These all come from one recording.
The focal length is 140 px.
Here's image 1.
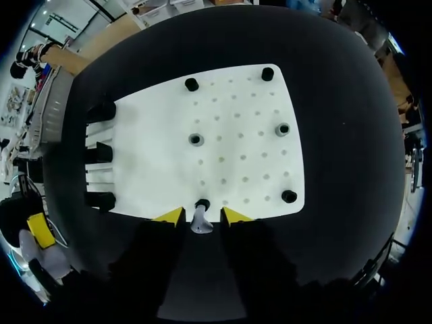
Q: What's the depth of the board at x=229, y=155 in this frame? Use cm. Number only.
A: 12.9
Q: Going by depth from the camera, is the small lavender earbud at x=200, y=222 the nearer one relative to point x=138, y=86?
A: yes
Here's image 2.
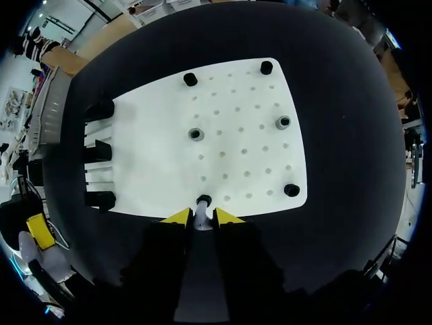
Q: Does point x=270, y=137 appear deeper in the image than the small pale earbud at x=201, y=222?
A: yes
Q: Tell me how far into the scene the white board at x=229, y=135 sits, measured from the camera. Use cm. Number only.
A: 12.8
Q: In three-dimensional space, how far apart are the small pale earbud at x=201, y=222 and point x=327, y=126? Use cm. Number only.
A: 15.6
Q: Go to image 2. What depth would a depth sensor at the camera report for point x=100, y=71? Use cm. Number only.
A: 18.7
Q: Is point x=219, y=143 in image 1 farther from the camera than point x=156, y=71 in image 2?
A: no
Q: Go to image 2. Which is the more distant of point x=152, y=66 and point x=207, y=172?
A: point x=152, y=66
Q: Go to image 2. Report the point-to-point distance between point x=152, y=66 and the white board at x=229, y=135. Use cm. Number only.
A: 14.7
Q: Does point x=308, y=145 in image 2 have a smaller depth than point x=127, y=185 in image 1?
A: yes
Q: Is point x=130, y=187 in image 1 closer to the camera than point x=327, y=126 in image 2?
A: no
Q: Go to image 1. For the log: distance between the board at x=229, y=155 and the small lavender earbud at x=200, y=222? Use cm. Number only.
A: 6.3
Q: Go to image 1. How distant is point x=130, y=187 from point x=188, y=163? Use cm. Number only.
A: 8.2
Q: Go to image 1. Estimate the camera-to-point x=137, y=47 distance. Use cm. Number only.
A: 17.6
